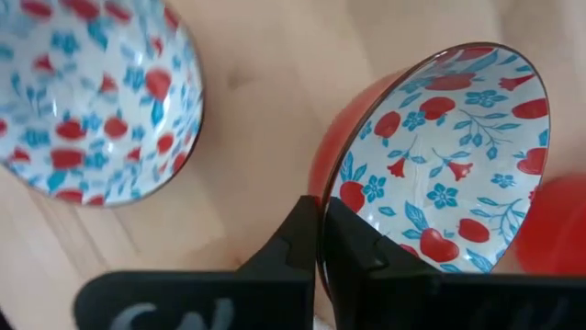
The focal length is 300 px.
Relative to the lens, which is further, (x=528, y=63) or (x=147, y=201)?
(x=147, y=201)

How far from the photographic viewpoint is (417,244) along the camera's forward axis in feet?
0.52

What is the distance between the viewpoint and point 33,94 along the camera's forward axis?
172 millimetres

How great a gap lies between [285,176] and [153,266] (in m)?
0.12

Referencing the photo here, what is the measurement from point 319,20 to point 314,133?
76 millimetres

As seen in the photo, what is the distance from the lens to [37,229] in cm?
21.8

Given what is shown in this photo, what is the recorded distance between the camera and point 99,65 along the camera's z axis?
18.7 cm

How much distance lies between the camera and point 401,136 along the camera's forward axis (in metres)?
0.15

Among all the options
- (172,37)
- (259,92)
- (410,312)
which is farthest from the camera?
(259,92)

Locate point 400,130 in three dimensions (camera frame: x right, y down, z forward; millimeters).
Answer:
(54, -18, 151)

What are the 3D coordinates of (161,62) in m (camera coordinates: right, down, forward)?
(-0.083, -0.065, 0.187)

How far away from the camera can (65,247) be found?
222 millimetres

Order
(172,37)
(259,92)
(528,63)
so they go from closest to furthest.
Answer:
(528,63) < (172,37) < (259,92)

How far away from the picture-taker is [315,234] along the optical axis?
0.07 m

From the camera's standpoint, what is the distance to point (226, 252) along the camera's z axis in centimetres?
22.6

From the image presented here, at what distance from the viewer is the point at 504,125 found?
149 millimetres

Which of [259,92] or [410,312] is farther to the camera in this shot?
[259,92]

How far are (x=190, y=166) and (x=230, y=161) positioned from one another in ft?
0.10

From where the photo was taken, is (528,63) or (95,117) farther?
(95,117)

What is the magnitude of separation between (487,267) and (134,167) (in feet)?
0.69

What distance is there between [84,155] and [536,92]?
249mm

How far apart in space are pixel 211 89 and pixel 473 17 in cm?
18.8

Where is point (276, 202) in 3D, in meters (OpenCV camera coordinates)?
(-0.013, 0.028, 0.221)
